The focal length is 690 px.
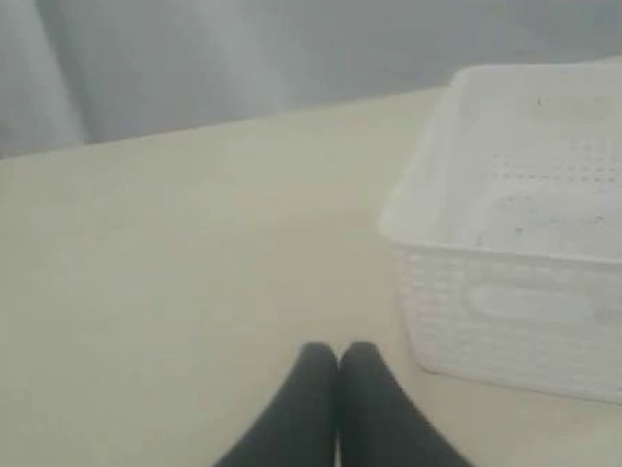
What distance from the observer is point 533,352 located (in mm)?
327

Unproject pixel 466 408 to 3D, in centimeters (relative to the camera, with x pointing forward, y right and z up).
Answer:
(34.0, 7.6, -8.6)

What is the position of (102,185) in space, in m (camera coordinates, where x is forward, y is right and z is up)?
(0.604, -0.178, 0.041)

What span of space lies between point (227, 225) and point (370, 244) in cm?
11.4

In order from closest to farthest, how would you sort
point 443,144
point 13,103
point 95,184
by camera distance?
point 443,144
point 95,184
point 13,103

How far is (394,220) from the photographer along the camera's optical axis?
330mm

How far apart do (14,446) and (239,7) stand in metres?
0.589

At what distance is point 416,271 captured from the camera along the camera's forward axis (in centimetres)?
31.7

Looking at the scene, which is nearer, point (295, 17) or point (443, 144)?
point (443, 144)

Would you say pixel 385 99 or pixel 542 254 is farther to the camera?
pixel 385 99

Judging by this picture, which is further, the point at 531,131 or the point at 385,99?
the point at 385,99

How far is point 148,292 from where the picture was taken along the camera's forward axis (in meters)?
0.463

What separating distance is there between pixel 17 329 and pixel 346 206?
235mm

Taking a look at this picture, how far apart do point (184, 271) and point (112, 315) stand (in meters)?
0.055

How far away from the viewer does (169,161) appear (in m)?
0.624

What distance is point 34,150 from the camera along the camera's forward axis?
32.32 inches

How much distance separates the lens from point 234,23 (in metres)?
0.827

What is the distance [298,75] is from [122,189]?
1.157 ft

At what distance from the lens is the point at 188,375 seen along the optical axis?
1.283ft

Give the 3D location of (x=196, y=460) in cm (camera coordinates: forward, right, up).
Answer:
(34.2, -5.5, -11.0)

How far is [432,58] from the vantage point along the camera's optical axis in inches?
34.48

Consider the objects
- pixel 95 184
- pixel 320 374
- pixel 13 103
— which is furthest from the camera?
pixel 13 103

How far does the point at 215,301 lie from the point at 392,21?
1.732 ft
